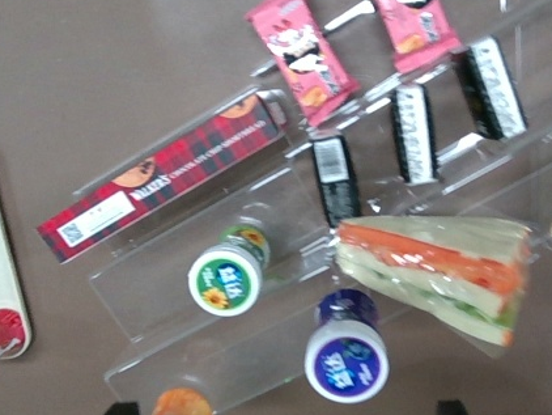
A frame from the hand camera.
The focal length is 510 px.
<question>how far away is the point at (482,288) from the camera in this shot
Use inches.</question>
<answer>Approx. 11 inches.</answer>
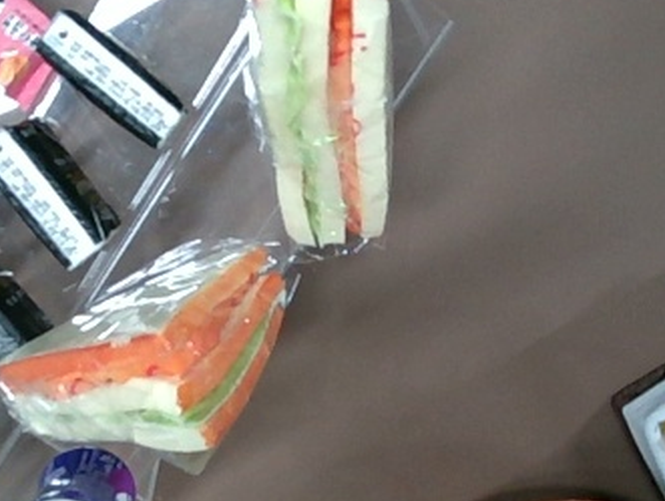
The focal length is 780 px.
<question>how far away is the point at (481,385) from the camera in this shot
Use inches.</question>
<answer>Approx. 23 inches.</answer>
